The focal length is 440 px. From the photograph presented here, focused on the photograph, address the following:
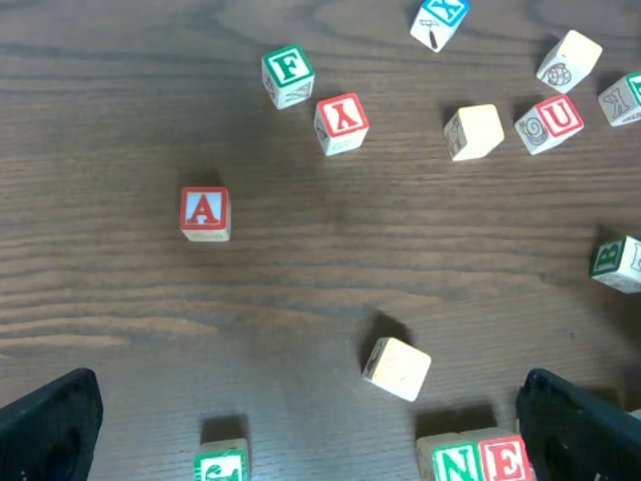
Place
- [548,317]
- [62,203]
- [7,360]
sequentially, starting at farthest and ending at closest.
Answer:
1. [548,317]
2. [62,203]
3. [7,360]

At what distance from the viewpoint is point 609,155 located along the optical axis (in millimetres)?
365

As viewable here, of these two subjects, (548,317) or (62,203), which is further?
(548,317)

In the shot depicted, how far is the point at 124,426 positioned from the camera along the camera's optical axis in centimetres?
27.4

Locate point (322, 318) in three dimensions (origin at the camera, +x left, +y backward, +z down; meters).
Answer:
(-0.001, -0.306, 0.055)

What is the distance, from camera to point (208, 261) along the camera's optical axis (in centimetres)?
30.6

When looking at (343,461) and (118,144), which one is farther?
(118,144)

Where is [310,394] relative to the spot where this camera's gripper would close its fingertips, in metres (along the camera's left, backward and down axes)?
(0.003, -0.197, 0.070)

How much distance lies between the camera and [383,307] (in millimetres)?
313

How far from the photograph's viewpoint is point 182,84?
0.34m

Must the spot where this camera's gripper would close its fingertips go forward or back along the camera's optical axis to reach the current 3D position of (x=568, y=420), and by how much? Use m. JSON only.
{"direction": "back", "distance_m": 0.019}

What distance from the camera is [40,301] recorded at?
0.29m

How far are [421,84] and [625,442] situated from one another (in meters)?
0.34

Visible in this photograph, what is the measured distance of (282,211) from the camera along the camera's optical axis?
0.32m

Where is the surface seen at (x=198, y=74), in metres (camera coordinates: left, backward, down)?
(0.097, -0.340, -0.132)

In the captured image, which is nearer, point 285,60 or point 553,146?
point 285,60

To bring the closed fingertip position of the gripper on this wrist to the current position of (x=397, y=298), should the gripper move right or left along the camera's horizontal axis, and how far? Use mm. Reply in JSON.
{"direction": "right", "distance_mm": 59}

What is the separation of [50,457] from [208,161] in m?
0.27

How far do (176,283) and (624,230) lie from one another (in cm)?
34.8

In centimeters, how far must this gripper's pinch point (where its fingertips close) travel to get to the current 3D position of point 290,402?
20.9

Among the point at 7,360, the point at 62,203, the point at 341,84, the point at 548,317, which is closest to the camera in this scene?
the point at 7,360

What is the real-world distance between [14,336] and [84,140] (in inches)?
5.72

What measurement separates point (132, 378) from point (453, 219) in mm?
255

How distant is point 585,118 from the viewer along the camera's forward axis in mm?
372

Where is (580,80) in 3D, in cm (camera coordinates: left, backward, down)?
(-21.0, -35.5, -12.9)

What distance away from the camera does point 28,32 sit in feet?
1.09

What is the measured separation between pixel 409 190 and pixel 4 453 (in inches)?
11.97
